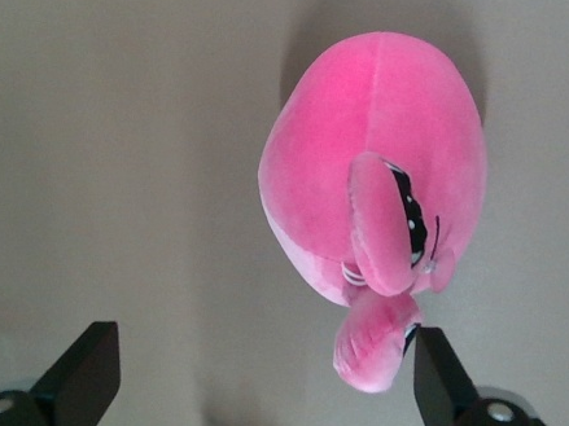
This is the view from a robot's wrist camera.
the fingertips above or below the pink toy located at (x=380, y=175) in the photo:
below
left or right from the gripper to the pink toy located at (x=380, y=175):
right
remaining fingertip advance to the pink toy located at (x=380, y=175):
6 cm
